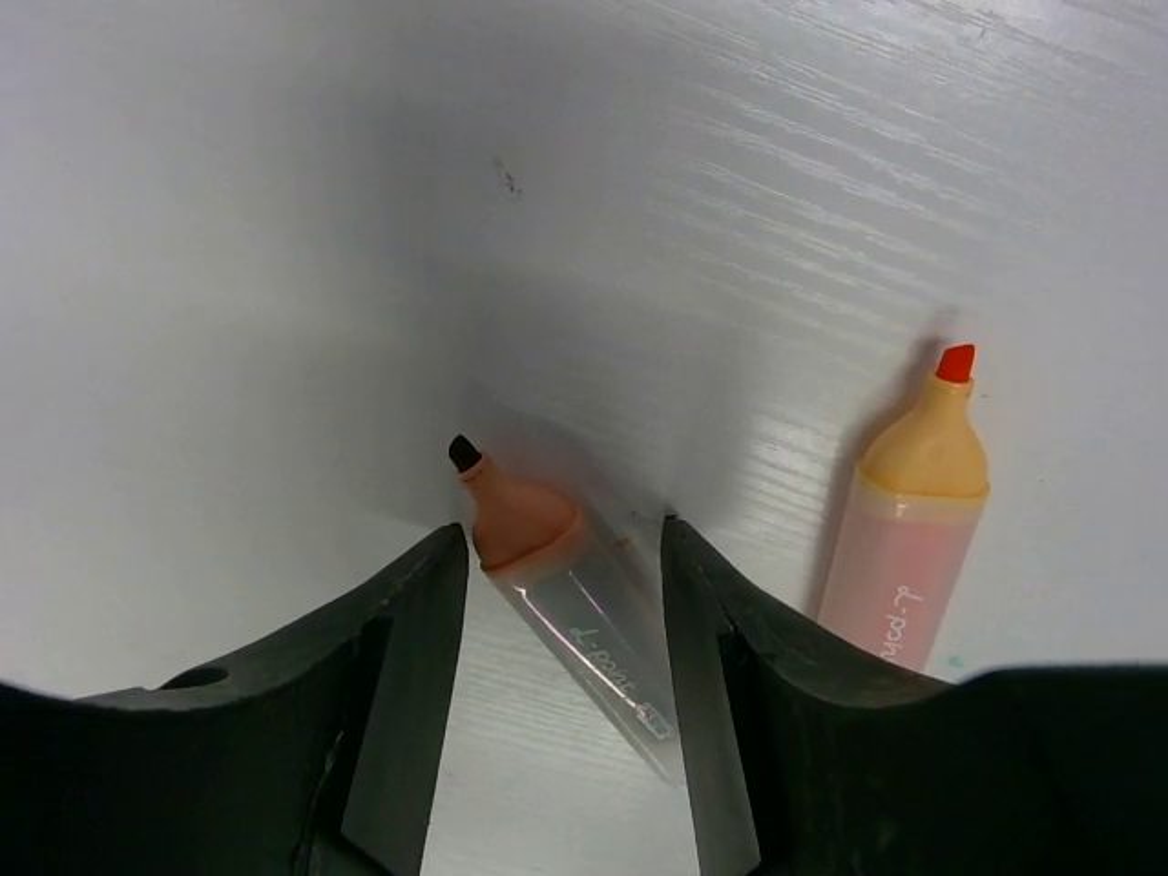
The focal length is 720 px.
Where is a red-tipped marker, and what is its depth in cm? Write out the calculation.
Pixel: (909, 528)
Edge pixels: (853, 474), (979, 521)
Size in the image = √((979 - 853)² + (521 - 474)²) = 134 px
True size ≈ 2.4 cm
Depth = focal length · true size / size in the image = 720 · 2.4 / 134 = 12.9 cm
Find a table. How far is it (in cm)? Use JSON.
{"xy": [274, 221], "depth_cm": 12.4}
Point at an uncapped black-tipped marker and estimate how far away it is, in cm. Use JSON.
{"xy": [526, 526], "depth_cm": 14.0}
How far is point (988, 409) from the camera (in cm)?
13.0
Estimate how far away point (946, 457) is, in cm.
12.5
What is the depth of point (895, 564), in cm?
13.6
